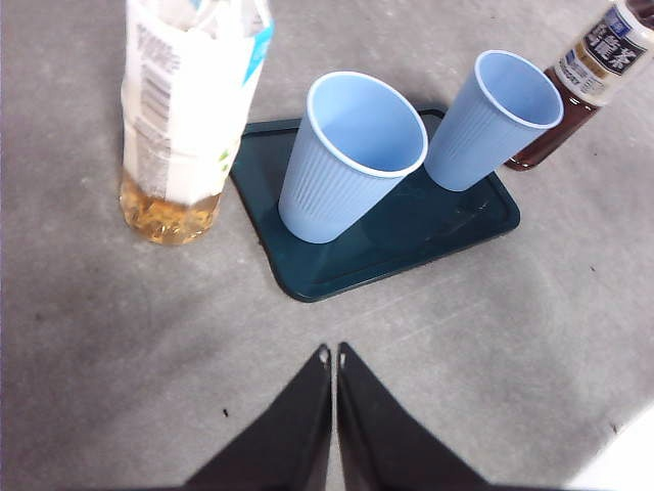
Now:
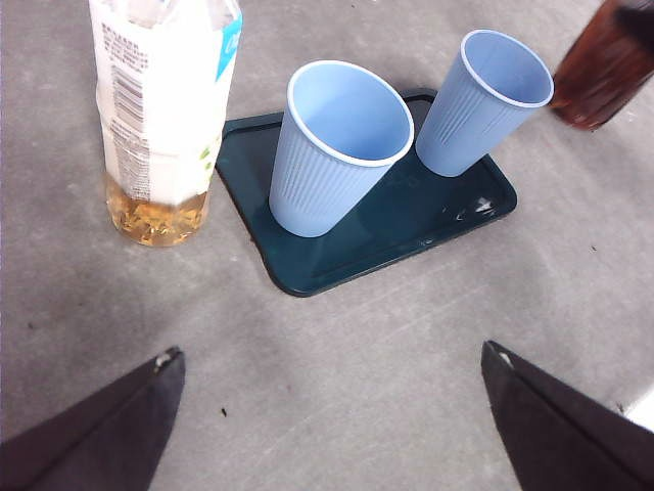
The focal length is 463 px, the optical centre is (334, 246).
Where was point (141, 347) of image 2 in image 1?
[147, 343]
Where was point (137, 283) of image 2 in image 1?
[145, 280]
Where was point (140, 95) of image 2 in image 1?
[168, 96]
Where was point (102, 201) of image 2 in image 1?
[115, 196]
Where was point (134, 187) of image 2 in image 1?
[151, 185]
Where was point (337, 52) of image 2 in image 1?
[351, 63]
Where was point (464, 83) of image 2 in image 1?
[476, 101]
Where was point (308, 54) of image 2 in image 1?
[322, 63]
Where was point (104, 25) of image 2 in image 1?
[140, 25]
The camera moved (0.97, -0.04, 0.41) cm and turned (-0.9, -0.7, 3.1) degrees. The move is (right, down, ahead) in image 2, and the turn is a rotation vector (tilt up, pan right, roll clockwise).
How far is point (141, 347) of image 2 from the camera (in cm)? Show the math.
Same point in image 1: (147, 343)
Lens distortion: small
Corrected for the turn = (147, 343) rotated by (0.9, 0.7, -3.1) degrees = (159, 345)
Shift in x = 159 − 141 = 18 px
Pixels from centre = 159 − 334 = -175 px
Depth = (focal length × move right − pixels from centre × move ahead) ÷ shift = (463 × 0.97 − (-175) × 0.41) ÷ 18 = (449.11 − (-71.75)) ÷ 18 = 520.86 ÷ 18 = 28.9 cm
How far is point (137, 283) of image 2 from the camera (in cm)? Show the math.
Same point in image 1: (145, 280)
Lens distortion: small
Corrected for the turn = (145, 280) rotated by (0.9, 0.7, -3.1) degrees = (154, 283)
Shift in x = 154 − 137 = 17 px
Pixels from centre = 154 − 334 = -180 px
Depth = (focal length × move right − pixels from centre × move ahead) ÷ shift = (463 × 0.97 − (-180) × 0.41) ÷ 17 = (449.11 − (-73.8)) ÷ 17 = 522.91 ÷ 17 = 30.8 cm
